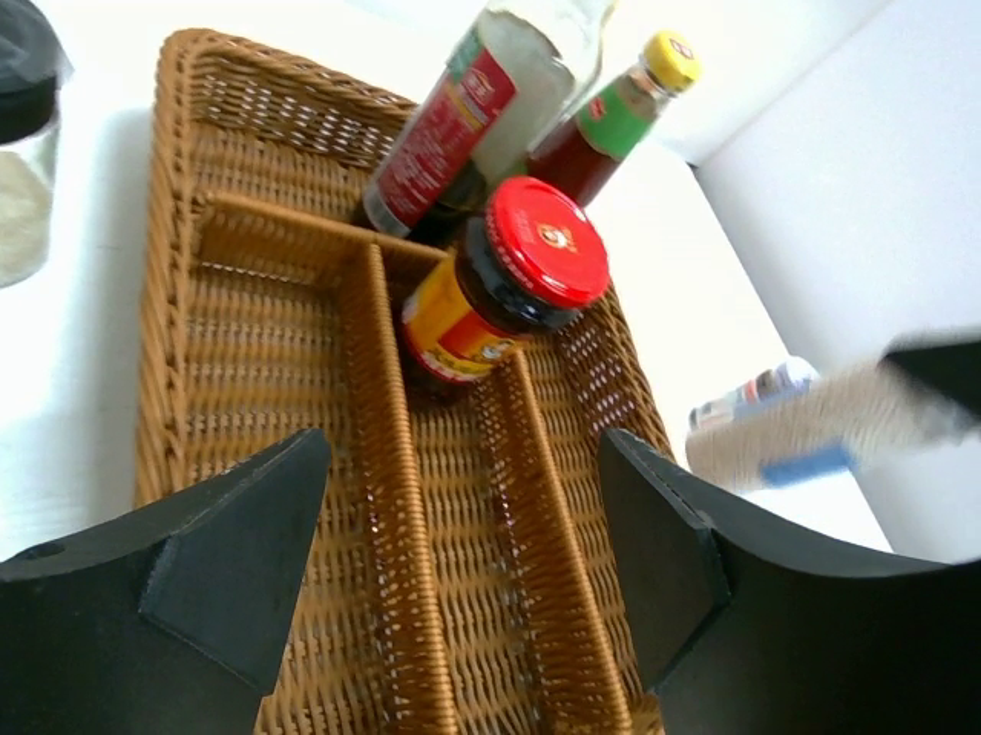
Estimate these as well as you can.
Give the lateral move that would center the gripper on the small bottle at (x=32, y=60). (in cm) Tell me briefly.
About 14.4 centimeters to the left.
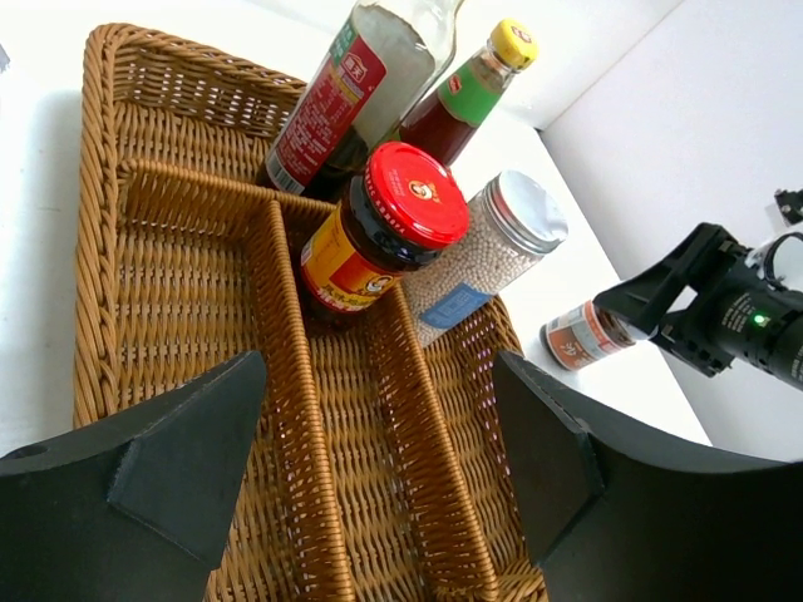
Give the lateral move that would center the gripper on the tall bottle at (x=392, y=49). (in cm) Tell me briefly.
About 0.5 centimeters to the right.
